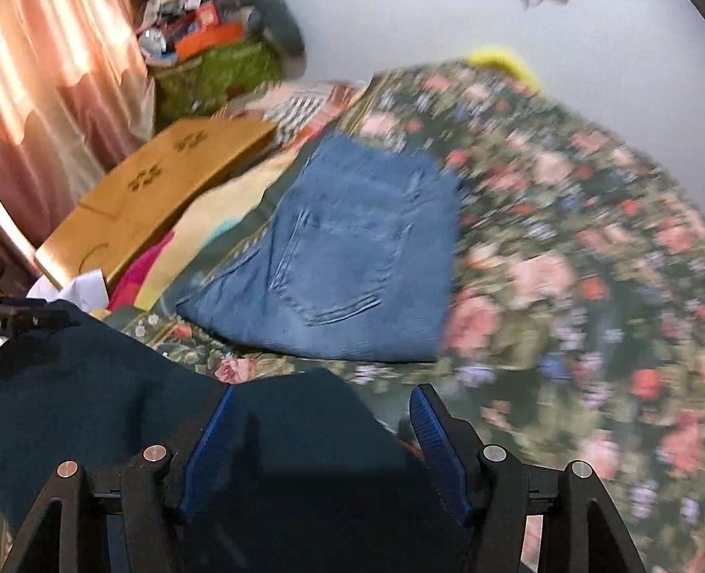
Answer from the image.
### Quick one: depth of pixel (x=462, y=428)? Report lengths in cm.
9 centimeters

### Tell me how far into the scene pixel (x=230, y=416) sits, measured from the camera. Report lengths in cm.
10 centimeters

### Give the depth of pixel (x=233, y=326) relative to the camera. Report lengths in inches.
10 inches

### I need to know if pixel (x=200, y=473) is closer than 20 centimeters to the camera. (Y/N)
Y

